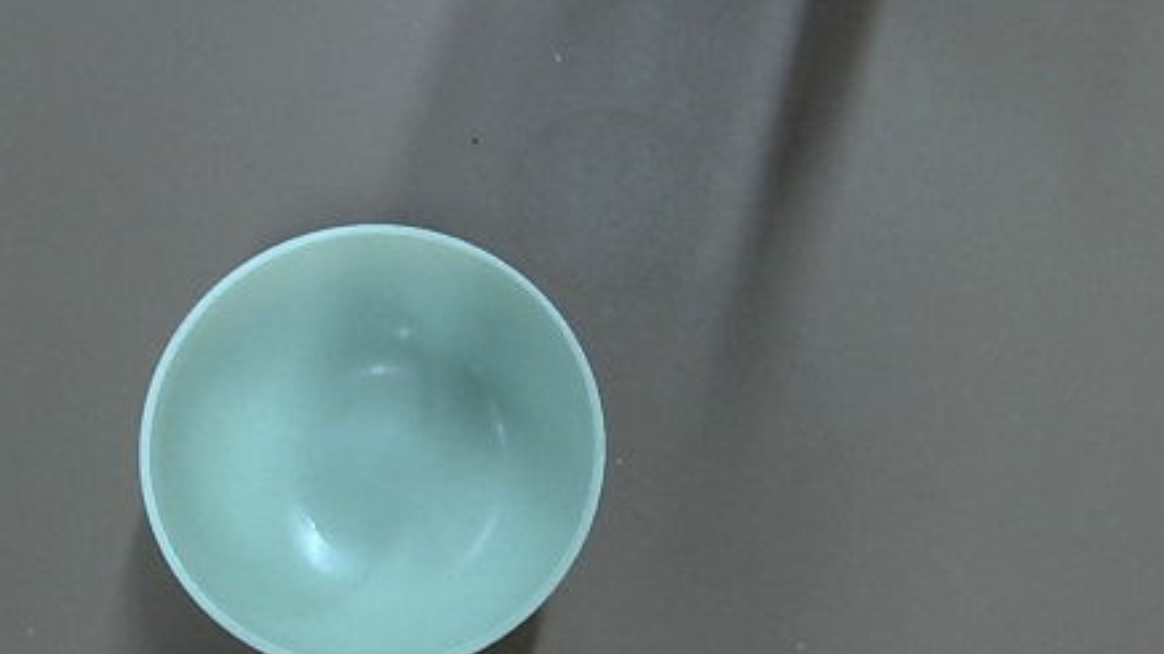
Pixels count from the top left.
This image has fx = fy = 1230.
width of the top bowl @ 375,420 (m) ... 0.135
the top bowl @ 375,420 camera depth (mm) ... 415
